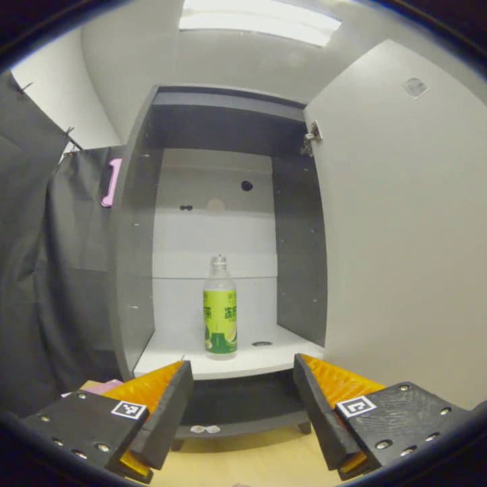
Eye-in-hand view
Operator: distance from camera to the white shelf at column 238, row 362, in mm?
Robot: 354 millimeters
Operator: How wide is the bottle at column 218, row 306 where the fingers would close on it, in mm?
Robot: 60 millimeters
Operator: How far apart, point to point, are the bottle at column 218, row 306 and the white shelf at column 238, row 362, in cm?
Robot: 13.3 centimeters
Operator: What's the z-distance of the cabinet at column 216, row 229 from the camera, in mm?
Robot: 641 millimeters
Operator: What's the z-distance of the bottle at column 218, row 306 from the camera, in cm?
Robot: 36.8 centimeters
